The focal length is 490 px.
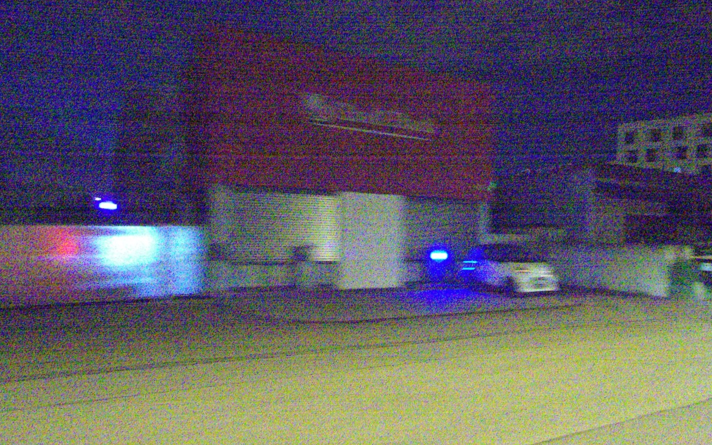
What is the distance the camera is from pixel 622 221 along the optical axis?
30401mm

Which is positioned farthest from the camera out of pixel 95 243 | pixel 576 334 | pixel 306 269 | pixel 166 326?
pixel 306 269

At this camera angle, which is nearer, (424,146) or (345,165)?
(345,165)

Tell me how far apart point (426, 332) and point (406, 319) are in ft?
5.23

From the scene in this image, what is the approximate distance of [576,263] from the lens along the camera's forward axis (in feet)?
60.1

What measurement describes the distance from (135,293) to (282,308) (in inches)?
188

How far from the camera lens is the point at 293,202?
15.1 meters

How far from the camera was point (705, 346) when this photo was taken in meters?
7.21

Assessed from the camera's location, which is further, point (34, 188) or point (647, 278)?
point (34, 188)

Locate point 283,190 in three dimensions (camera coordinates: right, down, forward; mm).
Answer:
(-2153, -906, 14991)

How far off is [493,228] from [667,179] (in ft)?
39.7

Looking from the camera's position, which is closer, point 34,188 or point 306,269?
point 306,269

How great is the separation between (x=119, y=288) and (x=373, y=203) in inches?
304

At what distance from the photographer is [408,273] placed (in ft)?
56.2

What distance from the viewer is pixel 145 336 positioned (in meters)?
7.87

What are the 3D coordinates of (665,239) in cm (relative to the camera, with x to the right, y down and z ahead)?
(1232, 62, 1891)

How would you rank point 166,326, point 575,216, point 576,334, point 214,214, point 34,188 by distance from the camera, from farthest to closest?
point 34,188, point 575,216, point 214,214, point 166,326, point 576,334

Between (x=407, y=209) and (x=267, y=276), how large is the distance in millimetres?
5274

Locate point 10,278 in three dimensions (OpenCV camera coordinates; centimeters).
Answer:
(-805, 127, 1199)

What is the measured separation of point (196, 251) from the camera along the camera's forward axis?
45.5 feet

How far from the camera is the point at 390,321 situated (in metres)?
9.46

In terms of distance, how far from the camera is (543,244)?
65.4 feet

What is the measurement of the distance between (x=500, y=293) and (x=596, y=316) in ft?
13.2
